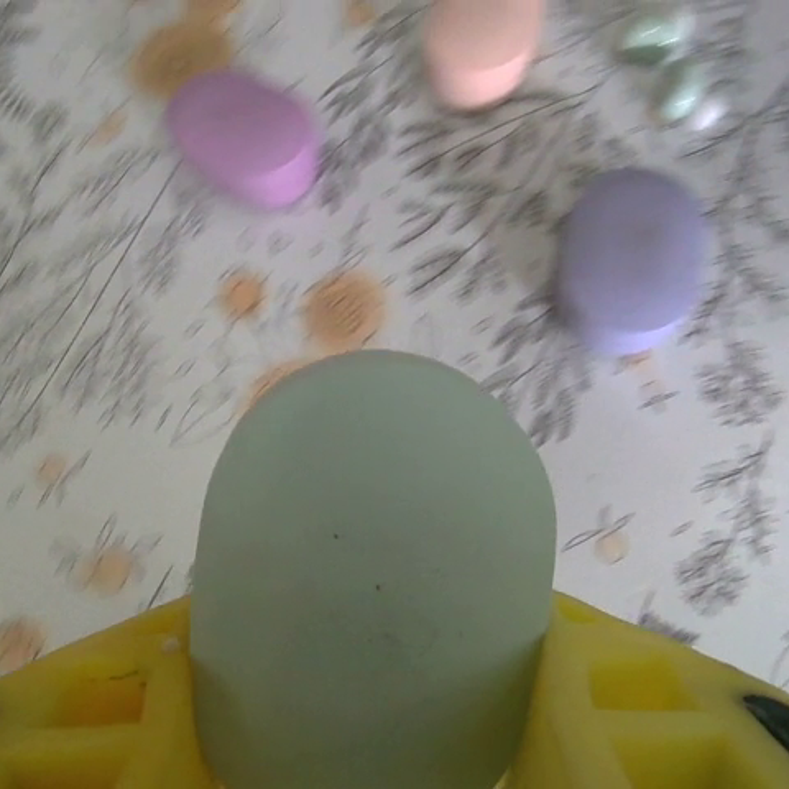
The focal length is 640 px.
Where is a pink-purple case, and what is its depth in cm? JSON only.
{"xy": [244, 135], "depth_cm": 22.4}
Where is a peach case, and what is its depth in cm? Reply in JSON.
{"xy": [480, 46], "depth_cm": 22.5}
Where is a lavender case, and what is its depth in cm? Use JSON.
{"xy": [628, 258], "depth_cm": 19.1}
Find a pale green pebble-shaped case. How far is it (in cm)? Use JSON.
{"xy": [373, 559], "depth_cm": 6.7}
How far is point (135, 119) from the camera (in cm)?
26.7
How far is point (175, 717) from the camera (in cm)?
6.1
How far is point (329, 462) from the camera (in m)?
0.068
